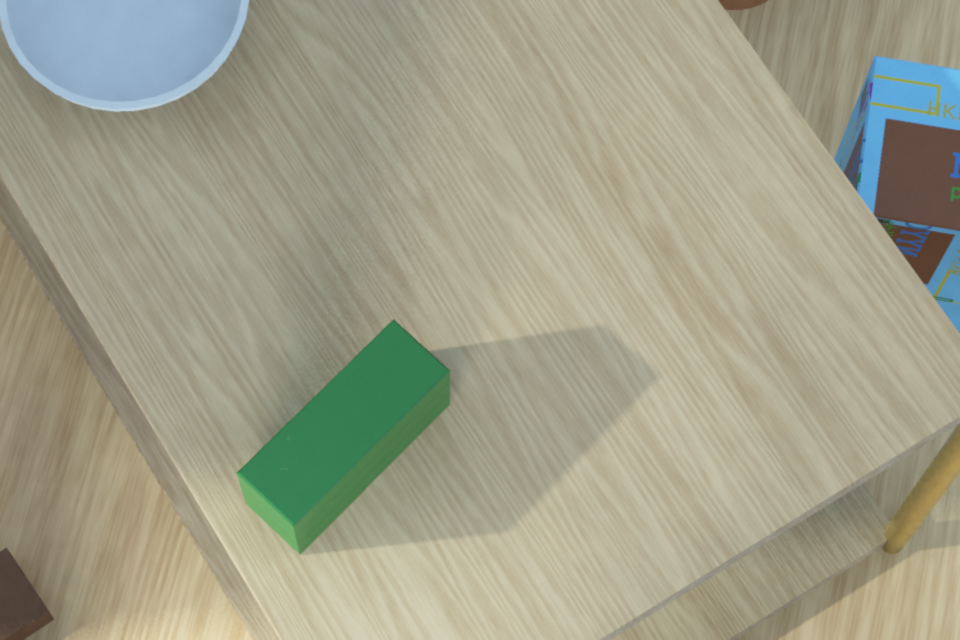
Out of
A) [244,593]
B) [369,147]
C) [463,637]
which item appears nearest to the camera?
[463,637]

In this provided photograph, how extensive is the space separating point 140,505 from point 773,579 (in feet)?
0.970

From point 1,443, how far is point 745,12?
0.425 m

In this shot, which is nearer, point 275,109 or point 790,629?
point 275,109

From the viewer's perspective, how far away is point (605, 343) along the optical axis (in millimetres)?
906

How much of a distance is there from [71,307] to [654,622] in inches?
12.27

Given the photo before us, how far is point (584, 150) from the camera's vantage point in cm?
93.2

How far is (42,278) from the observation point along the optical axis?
3.749 ft

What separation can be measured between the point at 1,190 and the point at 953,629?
0.496 m

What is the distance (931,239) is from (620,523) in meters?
0.198

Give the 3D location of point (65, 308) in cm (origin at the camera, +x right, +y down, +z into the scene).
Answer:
(-19.6, -0.5, 113.8)

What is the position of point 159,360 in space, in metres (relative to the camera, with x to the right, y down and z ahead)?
(-0.120, 0.015, 0.901)

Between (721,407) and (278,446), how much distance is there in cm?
17.0

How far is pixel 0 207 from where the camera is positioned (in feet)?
3.787

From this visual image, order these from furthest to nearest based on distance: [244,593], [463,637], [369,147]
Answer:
[244,593], [369,147], [463,637]

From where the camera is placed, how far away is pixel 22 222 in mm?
1152

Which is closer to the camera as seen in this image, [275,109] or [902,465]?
[275,109]

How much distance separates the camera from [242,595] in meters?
1.093

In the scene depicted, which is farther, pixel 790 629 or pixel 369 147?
pixel 790 629

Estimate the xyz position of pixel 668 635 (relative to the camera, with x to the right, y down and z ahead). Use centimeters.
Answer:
(8.6, 14.3, 109.0)

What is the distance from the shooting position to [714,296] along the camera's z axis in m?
0.913

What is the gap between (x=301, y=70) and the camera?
94.1 cm

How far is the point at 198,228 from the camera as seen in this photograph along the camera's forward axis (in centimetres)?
91.9
